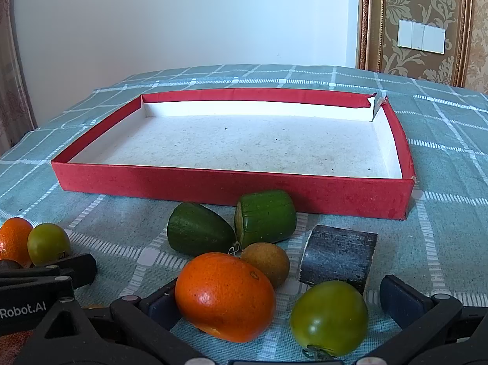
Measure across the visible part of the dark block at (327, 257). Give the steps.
Physical size ≈ 3.3 cm
Endpoints: (302, 253), (371, 264)
Size in pixels = √((371 - 302)² + (264 - 253)²) = 70 px
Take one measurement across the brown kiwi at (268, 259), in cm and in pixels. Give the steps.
Physical size ≈ 2.5 cm
Endpoints: (251, 244), (287, 276)
Size in pixels = √((287 - 251)² + (276 - 244)²) = 48 px
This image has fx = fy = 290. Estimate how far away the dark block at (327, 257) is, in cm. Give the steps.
Depth = focal length × physical size / size in pixels = 290 × 3.3 / 70 = 13.7 cm
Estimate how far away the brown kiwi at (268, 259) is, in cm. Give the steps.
Depth = focal length × physical size / size in pixels = 290 × 2.5 / 48 = 15.1 cm
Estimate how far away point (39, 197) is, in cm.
22.7
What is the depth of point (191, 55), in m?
0.793
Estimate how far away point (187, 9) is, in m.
0.698
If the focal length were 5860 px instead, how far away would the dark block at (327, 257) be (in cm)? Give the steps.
Depth = focal length × physical size / size in pixels = 5860 × 3.3 / 70 = 276.3 cm
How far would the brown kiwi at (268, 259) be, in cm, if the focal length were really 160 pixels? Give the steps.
Depth = focal length × physical size / size in pixels = 160 × 2.5 / 48 = 8.3 cm
